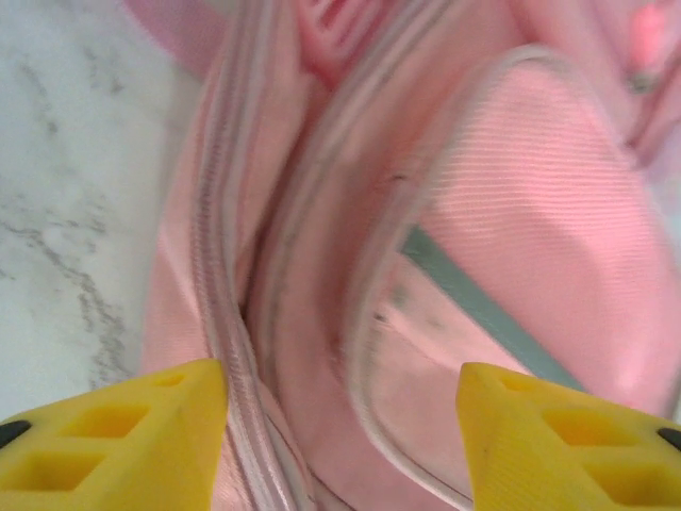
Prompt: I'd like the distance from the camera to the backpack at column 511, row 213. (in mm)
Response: 157 millimeters

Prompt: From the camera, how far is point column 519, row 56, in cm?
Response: 14.6 centimeters

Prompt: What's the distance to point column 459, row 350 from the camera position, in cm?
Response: 15.7 centimeters

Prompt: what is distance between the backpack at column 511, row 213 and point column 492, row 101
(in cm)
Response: 4.2 centimeters

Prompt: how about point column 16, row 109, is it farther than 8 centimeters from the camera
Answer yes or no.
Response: yes

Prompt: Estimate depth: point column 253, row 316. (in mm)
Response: 129 millimeters

